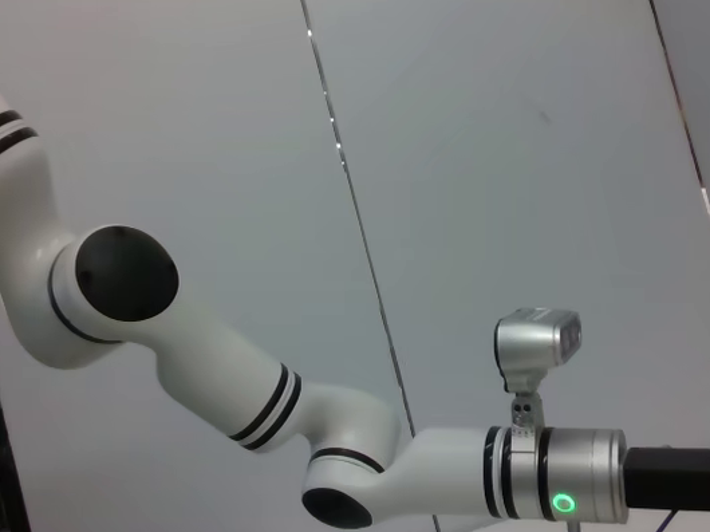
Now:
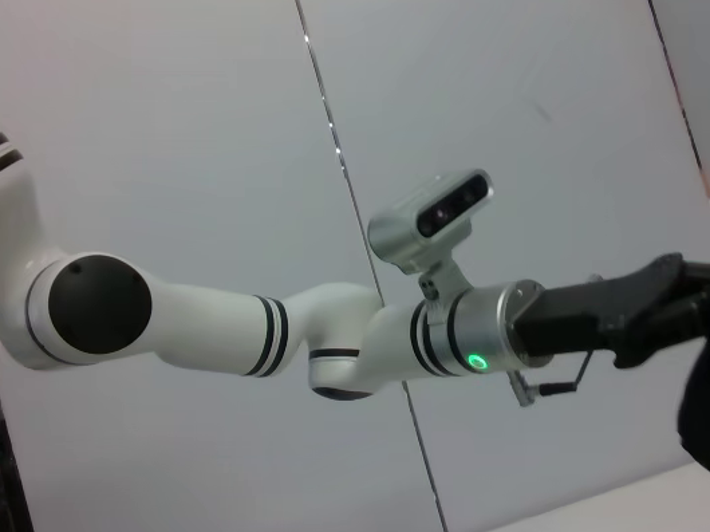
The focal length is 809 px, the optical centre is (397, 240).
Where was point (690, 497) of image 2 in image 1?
hidden
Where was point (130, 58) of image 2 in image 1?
[133, 48]
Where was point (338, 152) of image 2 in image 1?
[338, 147]
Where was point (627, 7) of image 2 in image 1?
[629, 10]
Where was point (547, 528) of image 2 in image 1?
[537, 526]
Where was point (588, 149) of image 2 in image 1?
[587, 150]
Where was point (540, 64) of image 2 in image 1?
[541, 65]
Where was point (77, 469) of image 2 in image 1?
[71, 457]
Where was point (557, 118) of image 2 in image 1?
[557, 119]
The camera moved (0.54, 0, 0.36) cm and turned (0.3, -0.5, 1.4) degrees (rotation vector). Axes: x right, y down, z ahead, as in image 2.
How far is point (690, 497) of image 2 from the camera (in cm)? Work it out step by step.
Same point in image 1: hidden, so can't triangulate
Depth ≈ 82.6 cm
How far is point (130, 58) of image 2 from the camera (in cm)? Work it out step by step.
Same point in image 1: (133, 48)
Lens distortion: small
With the camera's turn undone = (133, 48) rotated by (-0.3, 0.5, -1.4) degrees = (137, 59)
Disparity in x = 137 - 130 = 7 px, too small to triangulate
Depth ≈ 86.6 cm
